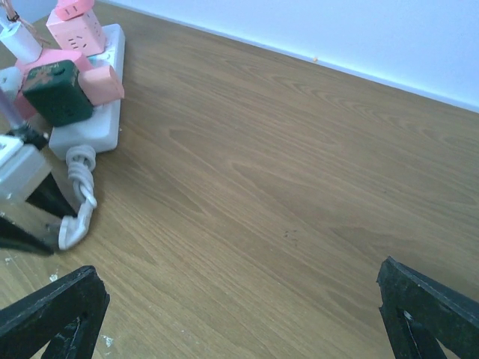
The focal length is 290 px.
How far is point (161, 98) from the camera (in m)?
0.444
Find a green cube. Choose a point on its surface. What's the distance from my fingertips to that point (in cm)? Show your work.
Where the fingertips would meet: pixel (242, 281), depth ≈ 9.6 cm
Green cube: pixel (52, 90), depth ≈ 33.1 cm
Forward = object depth - fingertip depth = 33.1 - 9.6 = 23.5 cm
Right of the fingertips ≈ -21.5 cm
Down from the fingertips ≈ -13.6 cm
Straight-line distance = √(forward² + right² + down²) = √(23.5² + (-21.5)² + (-13.6)²) = 34.6 cm
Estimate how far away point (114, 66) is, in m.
0.456
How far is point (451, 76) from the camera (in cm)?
37.1
